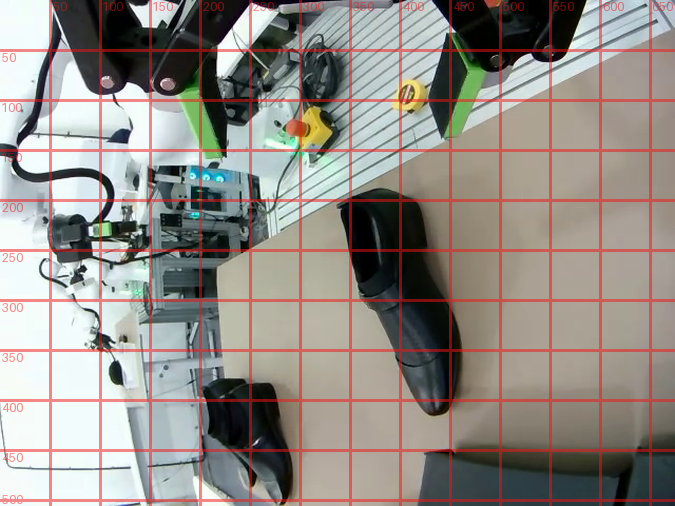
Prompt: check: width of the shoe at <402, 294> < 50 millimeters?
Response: Nope.

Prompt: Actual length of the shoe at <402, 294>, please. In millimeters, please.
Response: About 267 millimeters, I think.

